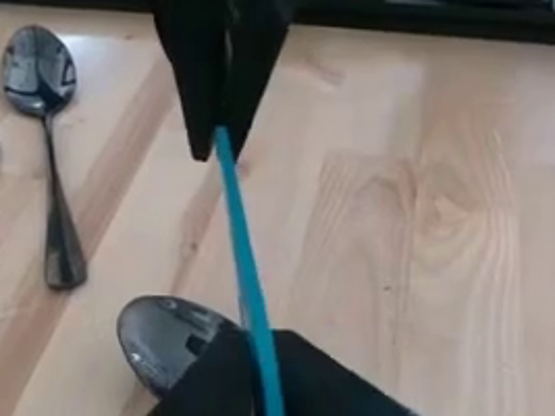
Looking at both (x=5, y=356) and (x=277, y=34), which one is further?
(x=5, y=356)

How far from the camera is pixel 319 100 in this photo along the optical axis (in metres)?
0.393

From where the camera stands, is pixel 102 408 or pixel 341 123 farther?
pixel 341 123

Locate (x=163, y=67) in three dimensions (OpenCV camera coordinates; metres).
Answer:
(-0.073, -0.088, 0.418)

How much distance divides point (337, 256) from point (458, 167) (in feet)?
0.292

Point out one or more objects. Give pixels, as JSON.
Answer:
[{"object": "blue-handled spoon", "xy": [252, 331]}]

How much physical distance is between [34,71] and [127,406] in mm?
220

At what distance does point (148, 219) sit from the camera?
319mm

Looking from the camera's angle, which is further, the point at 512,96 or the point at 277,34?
the point at 512,96

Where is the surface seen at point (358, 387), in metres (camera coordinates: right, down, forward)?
(0.010, 0.022, 0.082)

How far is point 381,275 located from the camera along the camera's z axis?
11.71 inches

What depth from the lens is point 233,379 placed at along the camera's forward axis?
8.3 centimetres

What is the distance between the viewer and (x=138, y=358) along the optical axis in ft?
0.781

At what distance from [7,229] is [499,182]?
9.50 inches

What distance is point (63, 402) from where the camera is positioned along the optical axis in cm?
24.5

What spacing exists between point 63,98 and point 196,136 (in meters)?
0.245

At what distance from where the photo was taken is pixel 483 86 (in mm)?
404

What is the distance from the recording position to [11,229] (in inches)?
12.30
